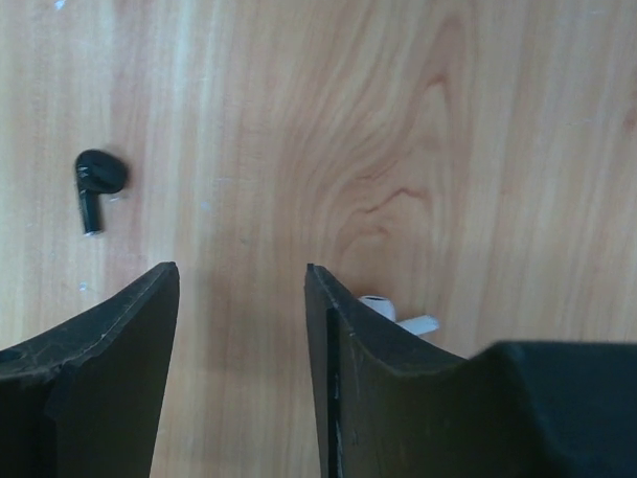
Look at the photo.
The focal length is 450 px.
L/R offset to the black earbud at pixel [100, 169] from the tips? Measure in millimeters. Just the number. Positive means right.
-49
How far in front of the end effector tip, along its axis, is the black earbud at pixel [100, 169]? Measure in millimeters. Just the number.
35
